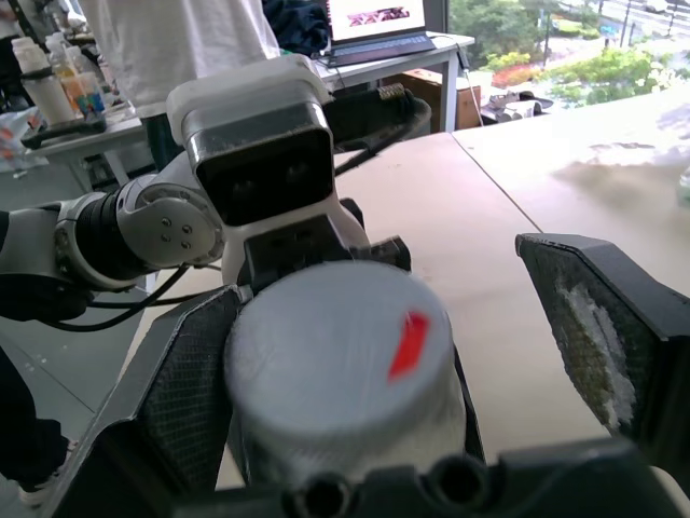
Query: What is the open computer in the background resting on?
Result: A table
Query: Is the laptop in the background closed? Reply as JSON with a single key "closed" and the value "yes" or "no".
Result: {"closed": "no"}
Query: Tell me if the point at column 341, row 363 is farther away than pixel column 66, row 71. Write 1 for yes and 0 for no.
Result: 0
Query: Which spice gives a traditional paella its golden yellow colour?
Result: Saffron
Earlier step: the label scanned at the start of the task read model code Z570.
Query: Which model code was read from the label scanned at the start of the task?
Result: The model code read from the label was Z570.
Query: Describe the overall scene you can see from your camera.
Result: Your black gripper fingers frame a grey, round-topped object with a red mark, and another robot arm with a white and grey body is right behind it. Pale tables stretch toward a window with greenery outside, and a person in a white top stands near a table with an open laptop.
